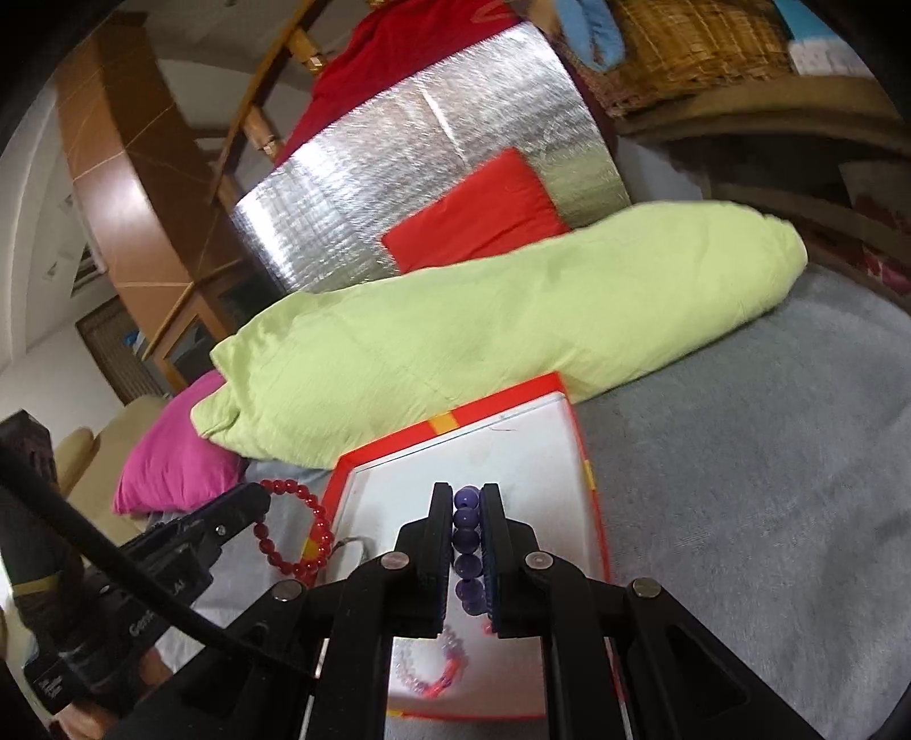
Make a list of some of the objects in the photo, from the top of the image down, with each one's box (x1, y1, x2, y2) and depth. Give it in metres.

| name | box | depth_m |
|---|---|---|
| silver foil sheet | [232, 23, 629, 292] | 0.816 |
| red pillow | [381, 148, 570, 273] | 0.694 |
| light green bolster pillow | [192, 202, 807, 468] | 0.378 |
| white box with red rim | [322, 373, 609, 720] | 0.301 |

